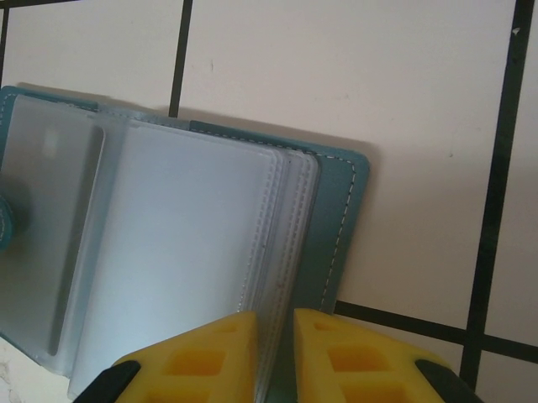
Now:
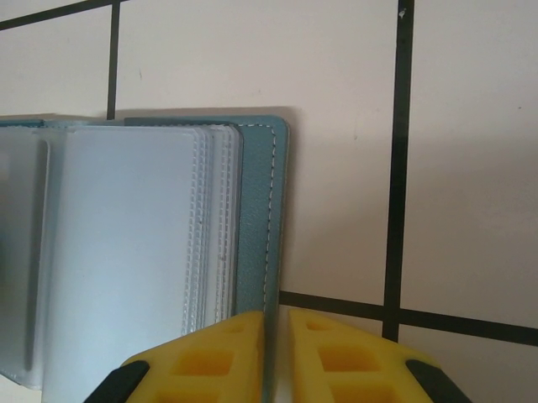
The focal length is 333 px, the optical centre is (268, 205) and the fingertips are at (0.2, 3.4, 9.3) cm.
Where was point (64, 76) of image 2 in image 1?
[123, 61]
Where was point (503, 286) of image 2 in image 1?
out of view
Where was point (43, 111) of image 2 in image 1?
[96, 91]
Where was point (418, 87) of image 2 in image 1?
[526, 109]
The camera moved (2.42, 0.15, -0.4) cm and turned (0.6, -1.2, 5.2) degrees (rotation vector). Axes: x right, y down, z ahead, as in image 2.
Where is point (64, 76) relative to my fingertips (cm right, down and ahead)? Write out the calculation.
In image 1: (123, 61)
Lens distortion: small
With the camera's turn undone = (123, 61) rotated by (-0.6, 1.2, -5.2) degrees = (120, 80)
Shift in x = 120 - 64 = 56 px
Pixels from centre = 120 - 268 = -148 px
Depth = (focal length · move right - pixels from centre · move ahead) / shift = (333 · 2.42 - (-148) · (-0.4)) / 56 = (805.86 - 59.2) / 56 = 746.66 / 56 = 13.3 cm
Right of the camera ≈ -8.3 cm
Down from the camera ≈ -5.2 cm
Offset = (right, down, depth) - fingertips = (-8.3, -5.2, 13.3) - (0.2, 3.4, 9.3) = (-8.5, -8.6, 4.0) cm
Between the fingers? no
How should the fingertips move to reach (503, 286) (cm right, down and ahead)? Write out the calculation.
In image 1: out of view, so can't triangulate
Depth ≈ 7.5 cm
Right of the camera = (x - centre x) · depth / focal length = (503 - 268) · 7.5 / 333 = 5.3 cm
Down from the camera = (y - centre y) · depth / focal length = (286 - 205) · 7.5 / 333 = 1.8 cm
Offset = (right, down, depth) - fingertips = (5.3, 1.8, 7.5) - (0.2, 3.4, 9.3) = (5.1, -1.6, -1.8) cm
Between the fingers? no
